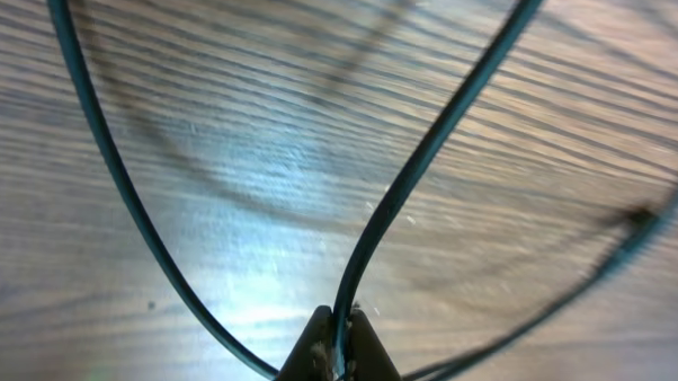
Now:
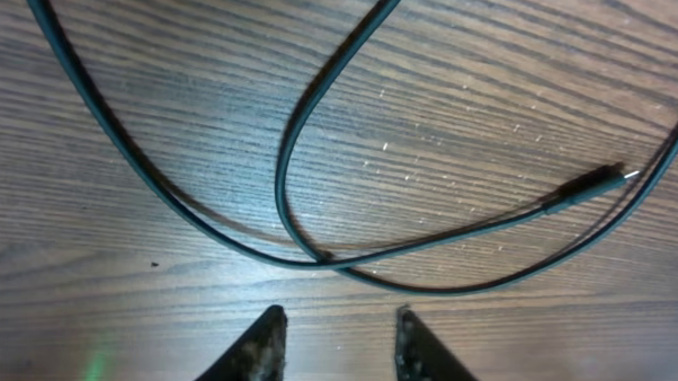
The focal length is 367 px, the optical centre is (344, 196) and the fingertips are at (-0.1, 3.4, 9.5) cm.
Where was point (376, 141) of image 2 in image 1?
[381, 185]
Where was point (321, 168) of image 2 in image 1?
[323, 210]
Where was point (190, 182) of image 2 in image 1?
[190, 226]
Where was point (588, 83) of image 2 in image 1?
[594, 128]
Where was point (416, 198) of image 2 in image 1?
[419, 239]
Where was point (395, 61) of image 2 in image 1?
[400, 108]
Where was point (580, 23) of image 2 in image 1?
[584, 71]
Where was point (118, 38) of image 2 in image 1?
[121, 87]
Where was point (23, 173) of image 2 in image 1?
[19, 217]
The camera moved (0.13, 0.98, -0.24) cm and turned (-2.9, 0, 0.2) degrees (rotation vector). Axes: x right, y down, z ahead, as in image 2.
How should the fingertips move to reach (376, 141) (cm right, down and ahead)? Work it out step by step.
Match in image 1: (381, 185)
Lens distortion: small
With the camera's turn undone = (381, 185) rotated by (2.9, 0, -0.2) degrees = (381, 166)
Shift in y = 166 − 141 = 25 px
Pixels from centre = 166 − 196 = -30 px
Depth = (focal length × move down − pixels from centre × move ahead) ÷ shift = (367 × 0.98 − (-30) × (-0.24)) ÷ 25 = (359.66 − 7.2) ÷ 25 = 352.46 ÷ 25 = 14.1 cm
Right of the camera = (x − centre x) × depth ÷ focal length = (376 − 344) × 14.1 ÷ 367 = 1.2 cm
Down from the camera = (y − centre y) × depth ÷ focal length = (141 − 196) × 14.1 ÷ 367 = -2.1 cm
From the fingertips = (right, down, depth) − fingertips = (1.2, -2.1, 14.1) − (-0.1, 3.4, 9.5) = (1.3, -5.5, 4.6) cm
Between the fingers? no
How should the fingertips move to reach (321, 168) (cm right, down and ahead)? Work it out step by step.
Match in image 1: (323, 210)
Lens distortion: small
With the camera's turn undone = (323, 210) rotated by (2.9, 0, -0.2) degrees = (323, 191)
Shift in y = 191 − 168 = 23 px
Pixels from centre = 191 − 196 = -5 px
Depth = (focal length × move down − pixels from centre × move ahead) ÷ shift = (367 × 0.98 − (-5) × (-0.24)) ÷ 23 = (359.66 − 1.2) ÷ 23 = 358.46 ÷ 23 = 15.6 cm
Right of the camera = (x − centre x) × depth ÷ focal length = (321 − 344) × 15.6 ÷ 367 = -1.0 cm
Down from the camera = (y − centre y) × depth ÷ focal length = (168 − 196) × 15.6 ÷ 367 = -1.2 cm
From the fingertips = (right, down, depth) − fingertips = (-1.0, -1.2, 15.6) − (-0.1, 3.4, 9.5) = (-0.9, -4.6, 6.1) cm
Between the fingers? no
